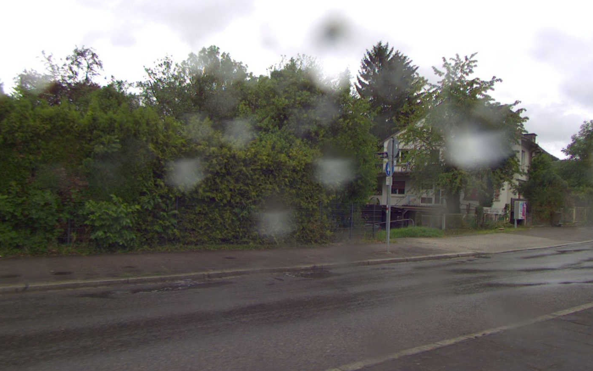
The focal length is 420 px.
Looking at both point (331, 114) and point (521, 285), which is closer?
point (521, 285)

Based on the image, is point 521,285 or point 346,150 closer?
point 521,285

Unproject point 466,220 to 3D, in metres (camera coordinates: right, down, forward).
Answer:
(11.63, 2.31, 29.67)

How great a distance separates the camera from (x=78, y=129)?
9.02 m

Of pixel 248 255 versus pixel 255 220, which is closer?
pixel 248 255

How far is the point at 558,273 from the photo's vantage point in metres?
9.48

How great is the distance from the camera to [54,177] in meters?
8.83

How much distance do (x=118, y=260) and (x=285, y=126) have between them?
8.06 metres

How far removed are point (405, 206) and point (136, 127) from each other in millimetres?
31221

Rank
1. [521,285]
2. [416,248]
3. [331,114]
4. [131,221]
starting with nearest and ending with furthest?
[521,285]
[131,221]
[416,248]
[331,114]

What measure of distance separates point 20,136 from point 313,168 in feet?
26.2

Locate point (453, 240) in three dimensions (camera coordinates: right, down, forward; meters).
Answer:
(6.10, 2.07, 16.80)

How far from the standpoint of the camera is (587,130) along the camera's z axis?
37.3m

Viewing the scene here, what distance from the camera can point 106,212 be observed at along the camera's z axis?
936 centimetres

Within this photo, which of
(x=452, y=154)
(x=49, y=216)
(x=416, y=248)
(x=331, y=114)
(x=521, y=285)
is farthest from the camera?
(x=452, y=154)

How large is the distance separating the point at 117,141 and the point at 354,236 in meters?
9.19

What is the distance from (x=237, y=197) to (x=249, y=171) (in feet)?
2.67

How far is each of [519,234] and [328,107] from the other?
39.0ft

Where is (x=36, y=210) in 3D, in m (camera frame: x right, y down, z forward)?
(-5.59, 0.51, 8.55)

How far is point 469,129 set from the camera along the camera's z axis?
99.2ft

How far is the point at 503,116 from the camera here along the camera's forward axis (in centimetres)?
2714

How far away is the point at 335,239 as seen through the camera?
13698mm

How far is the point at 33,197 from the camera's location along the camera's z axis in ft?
27.9
